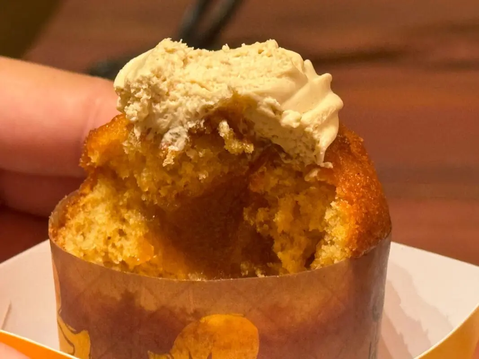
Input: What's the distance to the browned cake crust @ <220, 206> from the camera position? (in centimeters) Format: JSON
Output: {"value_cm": 15.3}
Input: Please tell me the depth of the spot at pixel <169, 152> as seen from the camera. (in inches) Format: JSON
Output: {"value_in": 5.5}
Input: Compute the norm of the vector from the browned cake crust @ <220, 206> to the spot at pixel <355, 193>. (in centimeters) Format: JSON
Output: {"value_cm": 2.6}
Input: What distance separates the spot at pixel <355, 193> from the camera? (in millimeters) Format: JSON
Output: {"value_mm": 142}
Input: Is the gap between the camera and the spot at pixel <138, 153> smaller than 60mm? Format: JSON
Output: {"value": false}
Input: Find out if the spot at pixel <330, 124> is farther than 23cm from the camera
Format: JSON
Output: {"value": false}
